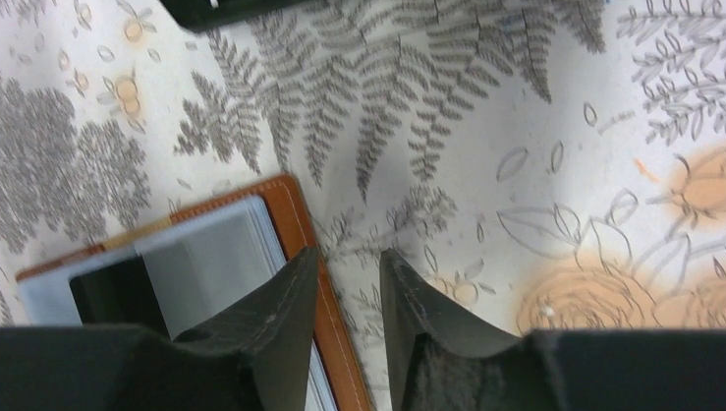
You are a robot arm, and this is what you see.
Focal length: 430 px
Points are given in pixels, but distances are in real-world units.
The vector from the spot at pixel 585,25 to the spot at pixel 23,169 has a length of 0.24 metres.
The vector from the spot at pixel 254,185 to the spot at pixel 641,180 has a length of 0.13 metres.
The vector from the spot at pixel 620,35 to the spot at pixel 598,217 has a length of 0.05 metres.
